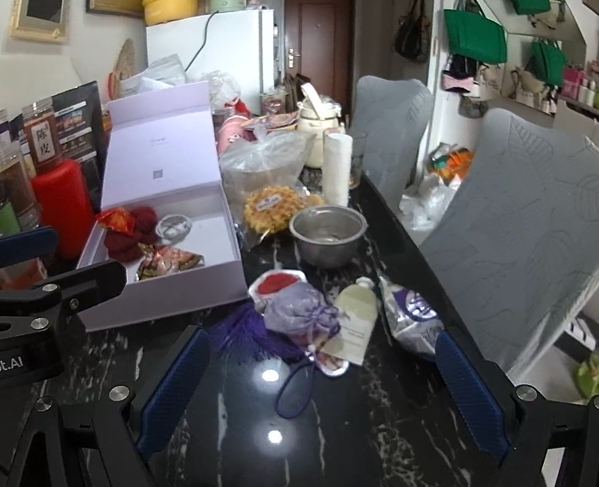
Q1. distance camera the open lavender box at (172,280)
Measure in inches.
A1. 12.2 in

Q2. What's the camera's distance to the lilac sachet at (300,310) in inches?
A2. 11.2 in

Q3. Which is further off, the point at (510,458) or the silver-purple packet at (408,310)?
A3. the silver-purple packet at (408,310)

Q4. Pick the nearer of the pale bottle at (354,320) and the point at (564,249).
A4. the pale bottle at (354,320)

